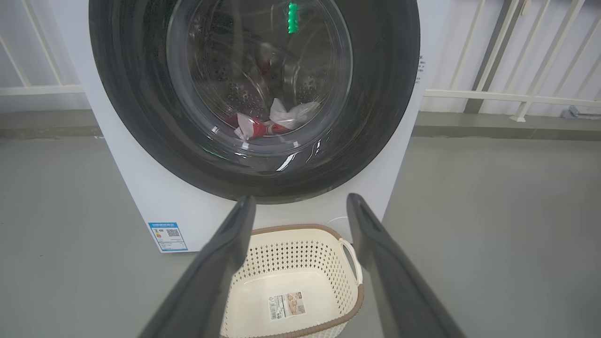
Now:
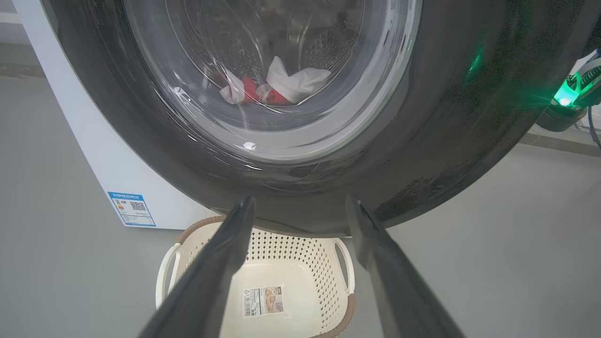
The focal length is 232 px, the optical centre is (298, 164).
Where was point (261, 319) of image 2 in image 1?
[286, 320]
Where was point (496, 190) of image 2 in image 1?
[496, 186]
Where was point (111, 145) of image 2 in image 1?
[152, 182]
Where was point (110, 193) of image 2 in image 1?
[150, 224]
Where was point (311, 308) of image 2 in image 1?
[330, 308]
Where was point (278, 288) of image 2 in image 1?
[298, 293]
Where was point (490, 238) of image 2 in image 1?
[494, 231]
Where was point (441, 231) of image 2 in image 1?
[445, 229]
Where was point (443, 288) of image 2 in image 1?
[452, 280]
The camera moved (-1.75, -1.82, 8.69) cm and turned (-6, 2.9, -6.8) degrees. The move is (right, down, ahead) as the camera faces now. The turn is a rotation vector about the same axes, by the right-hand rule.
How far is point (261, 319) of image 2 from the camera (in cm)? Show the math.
Same point in image 1: (286, 320)
Lens distortion: small
With the camera's turn undone = (286, 320) rotated by (6, -2.9, 6.8) degrees = (259, 285)
Disparity in y = 285 - 319 = -34 px
Pixels from centre = 285 - 164 = 121 px
Depth = (focal length * move down - pixels from centre * move ahead) / disparity = (232 * (-1.82) - 121 * 8.69) / (-34) = (-422.24 - 1051.49) / (-34) = -1473.73 / (-34) = 43.3 cm
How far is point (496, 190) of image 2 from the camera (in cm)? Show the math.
Same point in image 1: (496, 186)
Lens distortion: too large to triangulate
Depth by eye ≈ 84.1 cm
